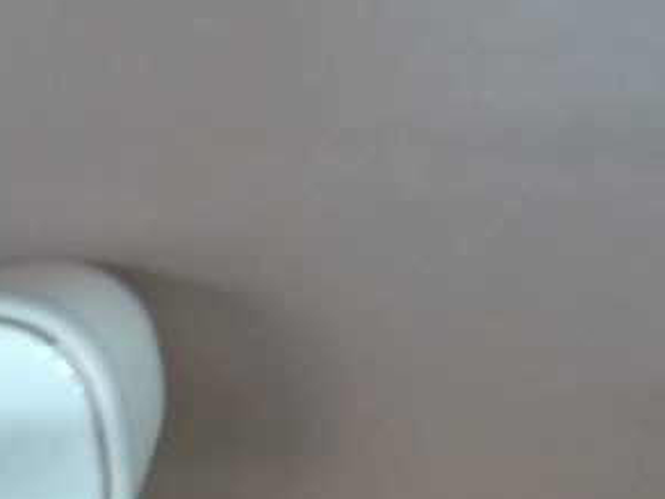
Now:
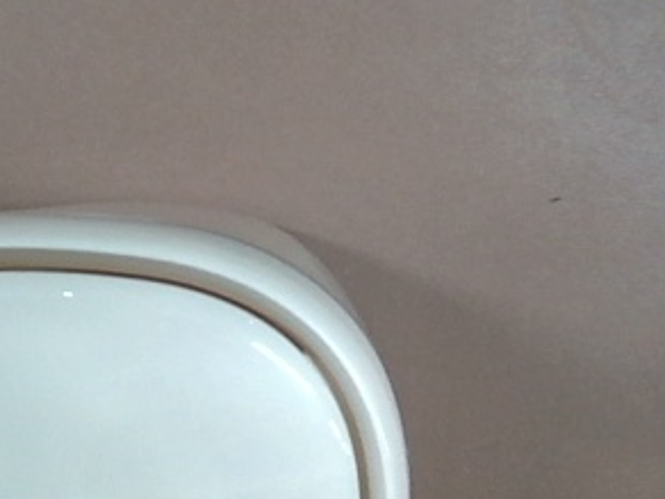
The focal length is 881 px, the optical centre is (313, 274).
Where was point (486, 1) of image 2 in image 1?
[191, 111]
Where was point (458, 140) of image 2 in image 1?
[192, 194]
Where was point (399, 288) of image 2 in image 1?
[177, 286]
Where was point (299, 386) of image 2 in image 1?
[46, 354]
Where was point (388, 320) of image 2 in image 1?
[174, 306]
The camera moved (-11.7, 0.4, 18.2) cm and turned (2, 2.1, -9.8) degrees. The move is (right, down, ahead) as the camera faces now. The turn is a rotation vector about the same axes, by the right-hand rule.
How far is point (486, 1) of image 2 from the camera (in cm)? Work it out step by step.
Match in image 1: (191, 111)
Lens distortion: small
Corrected for the turn = (191, 111) rotated by (-2, -2.1, 9.8) degrees = (186, 121)
Parallax in x = 186 − 486 = -300 px
Pixels from centre = 186 − 313 = -127 px
Depth = (focal length × move right − pixels from centre × move ahead) / parallax = (881 × (-11.7) − (-127) × 18.2) / (-300) = (-10307.7 − (-2311.4)) / (-300) = -7996.3 / (-300) = 26.7 cm
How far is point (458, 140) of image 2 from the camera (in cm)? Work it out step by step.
Match in image 1: (192, 194)
Lens distortion: small
Corrected for the turn = (192, 194) rotated by (-2, -2.1, 9.8) degrees = (172, 202)
Parallax in x = 172 − 458 = -286 px
Pixels from centre = 172 − 313 = -141 px
Depth = (focal length × move right − pixels from centre × move ahead) / parallax = (881 × (-11.7) − (-141) × 18.2) / (-286) = (-10307.7 − (-2566.2)) / (-286) = -7741.5 / (-286) = 27.1 cm
